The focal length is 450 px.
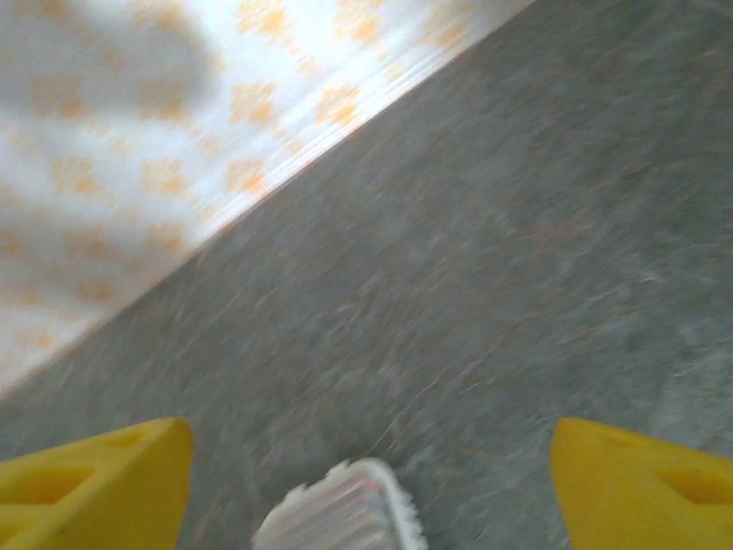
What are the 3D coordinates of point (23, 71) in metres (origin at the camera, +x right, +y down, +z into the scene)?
(-0.327, -0.188, 0.418)

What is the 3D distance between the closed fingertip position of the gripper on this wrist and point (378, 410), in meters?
0.247

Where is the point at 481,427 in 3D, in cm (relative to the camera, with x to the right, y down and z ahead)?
(7.1, 10.0, 28.5)

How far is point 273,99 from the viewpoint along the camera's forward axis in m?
0.488

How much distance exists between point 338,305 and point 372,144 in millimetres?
198

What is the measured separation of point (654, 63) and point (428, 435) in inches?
13.17

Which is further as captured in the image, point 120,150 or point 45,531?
point 120,150

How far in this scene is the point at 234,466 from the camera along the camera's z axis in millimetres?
379

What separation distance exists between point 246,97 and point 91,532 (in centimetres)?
48.4

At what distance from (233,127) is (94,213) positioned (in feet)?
0.673

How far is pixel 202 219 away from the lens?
1.898ft

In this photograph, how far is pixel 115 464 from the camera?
7.0cm

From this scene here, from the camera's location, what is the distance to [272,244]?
510mm

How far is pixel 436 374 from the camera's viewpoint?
32.0cm

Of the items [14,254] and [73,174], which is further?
[14,254]

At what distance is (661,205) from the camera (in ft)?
0.957

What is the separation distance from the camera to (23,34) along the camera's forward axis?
0.398 m

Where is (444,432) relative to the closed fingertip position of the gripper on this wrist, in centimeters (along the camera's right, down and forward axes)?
(4.9, 7.2, 20.3)

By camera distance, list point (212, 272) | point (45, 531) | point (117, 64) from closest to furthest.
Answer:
point (45, 531) < point (117, 64) < point (212, 272)

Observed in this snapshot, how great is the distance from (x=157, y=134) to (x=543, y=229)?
0.412 meters

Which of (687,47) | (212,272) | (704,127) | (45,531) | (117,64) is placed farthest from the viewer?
(212,272)

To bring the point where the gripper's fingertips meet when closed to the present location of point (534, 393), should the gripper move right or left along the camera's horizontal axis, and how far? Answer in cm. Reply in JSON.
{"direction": "right", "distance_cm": 10.1}

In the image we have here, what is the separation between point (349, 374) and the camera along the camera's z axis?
0.362 meters

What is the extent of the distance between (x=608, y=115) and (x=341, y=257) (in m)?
0.256

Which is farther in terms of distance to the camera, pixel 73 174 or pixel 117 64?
pixel 73 174

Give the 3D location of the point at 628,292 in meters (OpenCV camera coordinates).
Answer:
(0.160, 0.013, 0.277)

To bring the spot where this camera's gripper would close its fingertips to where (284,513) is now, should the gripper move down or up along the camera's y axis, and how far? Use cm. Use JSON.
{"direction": "down", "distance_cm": 11.0}
